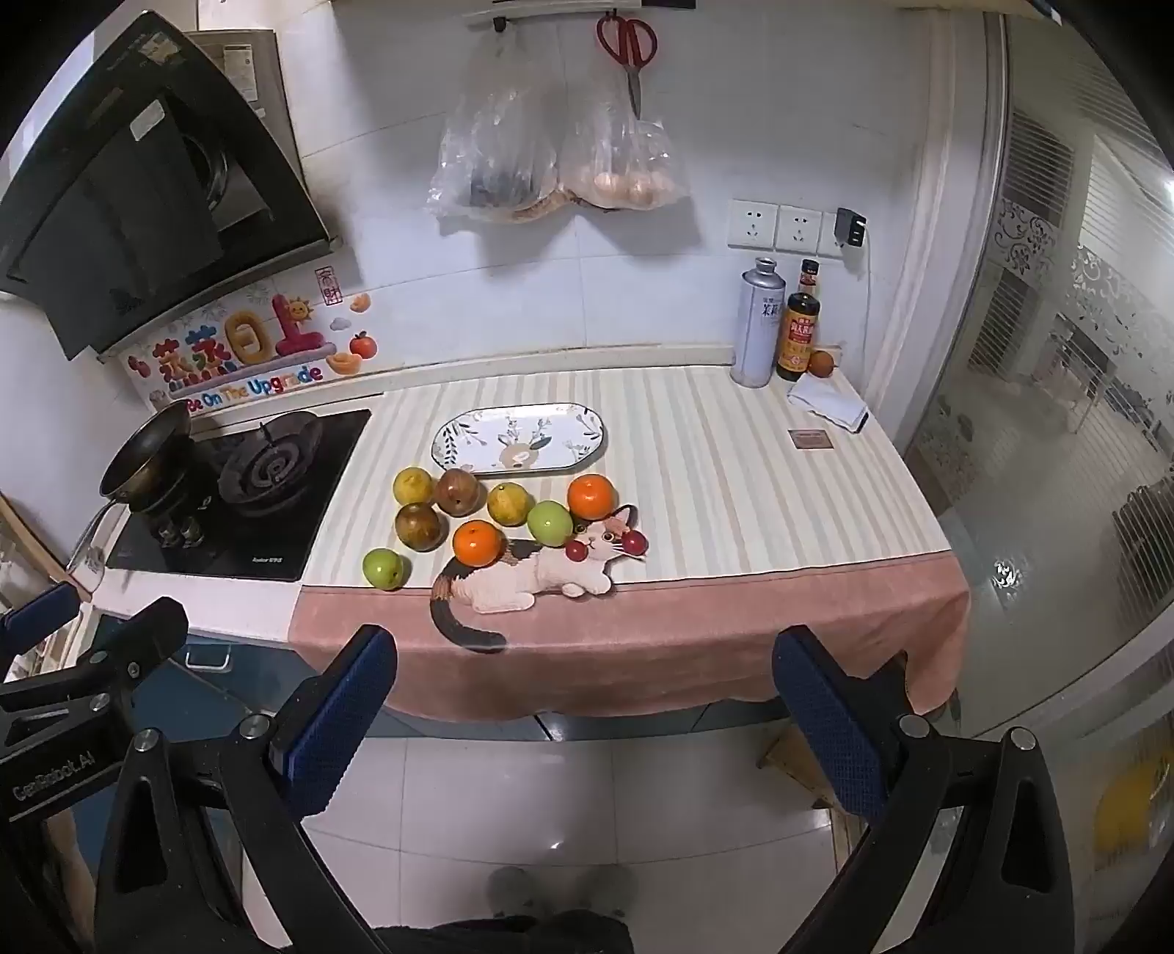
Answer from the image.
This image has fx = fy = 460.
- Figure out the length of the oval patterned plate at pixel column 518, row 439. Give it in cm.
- About 29 centimetres.
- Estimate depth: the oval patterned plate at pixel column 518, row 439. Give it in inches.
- About 29 inches from the camera.
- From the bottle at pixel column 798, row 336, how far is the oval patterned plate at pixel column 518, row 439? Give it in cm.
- It comes to 55 centimetres.
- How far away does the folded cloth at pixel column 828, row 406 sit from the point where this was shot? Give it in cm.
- Its depth is about 74 centimetres.
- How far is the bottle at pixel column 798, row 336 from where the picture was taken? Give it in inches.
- 29 inches, roughly.
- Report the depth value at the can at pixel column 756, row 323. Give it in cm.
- Estimated at 71 centimetres.
